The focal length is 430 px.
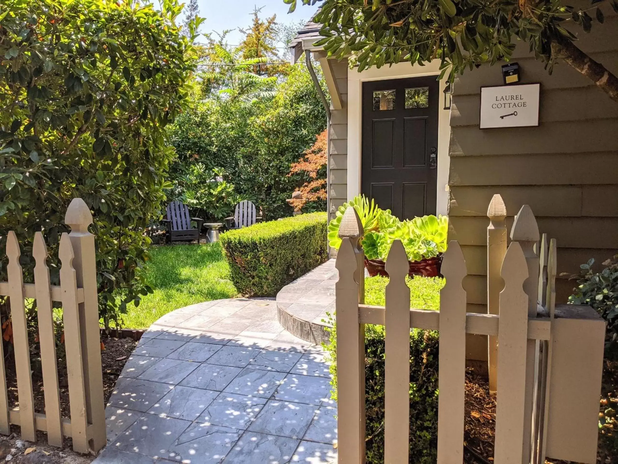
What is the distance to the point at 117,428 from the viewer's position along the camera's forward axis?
2.26 metres

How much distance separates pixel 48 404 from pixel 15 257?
2.33 feet

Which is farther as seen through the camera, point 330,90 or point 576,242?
point 330,90

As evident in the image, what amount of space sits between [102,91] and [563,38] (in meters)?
2.20

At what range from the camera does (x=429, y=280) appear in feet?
8.66

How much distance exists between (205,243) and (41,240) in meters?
7.03

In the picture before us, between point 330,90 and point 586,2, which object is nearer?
point 586,2

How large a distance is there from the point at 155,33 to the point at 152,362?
217cm

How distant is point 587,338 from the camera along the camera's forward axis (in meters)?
1.27

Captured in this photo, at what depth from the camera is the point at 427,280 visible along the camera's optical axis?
2615 millimetres

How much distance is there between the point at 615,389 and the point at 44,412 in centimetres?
267

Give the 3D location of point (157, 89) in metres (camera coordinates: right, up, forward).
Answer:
(-0.94, 0.88, 2.70)

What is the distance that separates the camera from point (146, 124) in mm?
2818

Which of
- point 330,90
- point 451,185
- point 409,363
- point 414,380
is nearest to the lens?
point 409,363

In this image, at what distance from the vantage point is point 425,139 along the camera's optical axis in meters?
5.61

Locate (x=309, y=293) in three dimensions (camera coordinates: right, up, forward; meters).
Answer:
(0.01, -0.60, 4.29)

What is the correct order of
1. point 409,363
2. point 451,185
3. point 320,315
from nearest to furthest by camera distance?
point 409,363 → point 451,185 → point 320,315

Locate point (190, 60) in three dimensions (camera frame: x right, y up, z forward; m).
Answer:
(-0.79, 1.15, 2.90)

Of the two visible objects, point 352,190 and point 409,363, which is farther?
point 352,190

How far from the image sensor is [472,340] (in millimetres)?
2723

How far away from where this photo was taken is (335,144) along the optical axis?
593cm

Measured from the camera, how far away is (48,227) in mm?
2291

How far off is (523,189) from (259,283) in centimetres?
313
